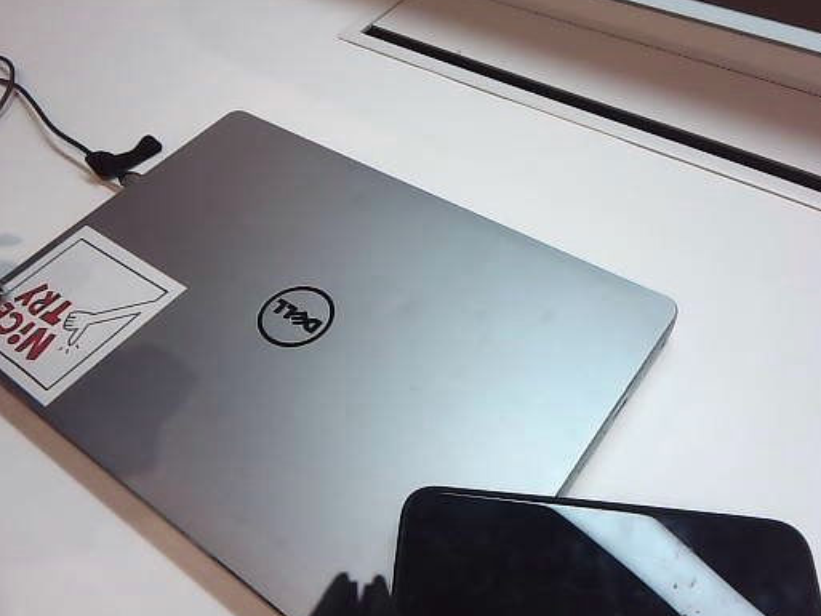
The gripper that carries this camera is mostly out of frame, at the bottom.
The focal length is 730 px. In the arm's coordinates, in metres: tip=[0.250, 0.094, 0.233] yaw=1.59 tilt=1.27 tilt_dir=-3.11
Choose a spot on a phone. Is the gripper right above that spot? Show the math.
Phone: at (615, 599)
Going straight down, the gripper lands: below the picture
Gap right in the picture ~ 0.070 m
Gap up in the picture ~ 0.070 m
Picture right, in the arm's axes = (cos(yaw), sin(yaw)) = (cos(1.59), sin(1.59)) = (-0.019, 1.000)
Picture up, in the arm's axes = (-sin(yaw), cos(yaw)) = (-1.000, -0.019)
Move = gap right * picture right + gap up * picture up = 0.070 * (-0.019, 1.000) + 0.070 * (-1.000, -0.019) = (-0.071, 0.069) m
Target = tip + move = (0.250, 0.094) + (-0.071, 0.069) = (0.179, 0.163) m
Distance to move = sqrt((-0.071)**2 + 0.069**2) = 0.099 m
Lined up (within 0.02 m)? 0.099 >= 0.02, so no
